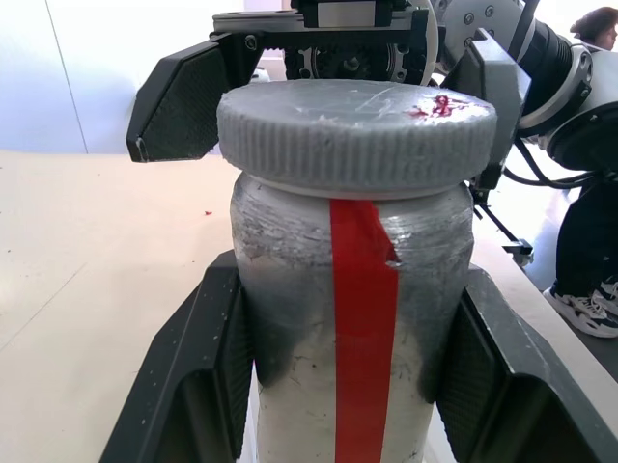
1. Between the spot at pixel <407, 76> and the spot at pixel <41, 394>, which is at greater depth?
It would be the spot at pixel <41, 394>.
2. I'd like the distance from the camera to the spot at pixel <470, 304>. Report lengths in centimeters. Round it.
Looks like 7cm.
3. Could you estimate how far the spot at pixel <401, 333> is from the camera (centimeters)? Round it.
Close to 6cm.
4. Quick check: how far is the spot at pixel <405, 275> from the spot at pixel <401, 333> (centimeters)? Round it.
approx 1cm
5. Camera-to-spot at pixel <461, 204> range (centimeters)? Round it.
6cm or so.
